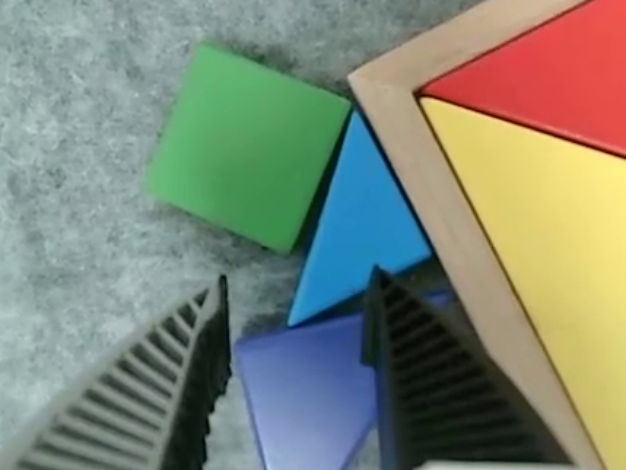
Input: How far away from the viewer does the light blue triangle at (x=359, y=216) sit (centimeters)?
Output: 14.1
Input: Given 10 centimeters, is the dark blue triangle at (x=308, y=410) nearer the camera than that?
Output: no
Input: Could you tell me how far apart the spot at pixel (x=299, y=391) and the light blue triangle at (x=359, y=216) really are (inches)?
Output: 1.5
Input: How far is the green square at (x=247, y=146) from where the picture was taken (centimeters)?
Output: 14.1
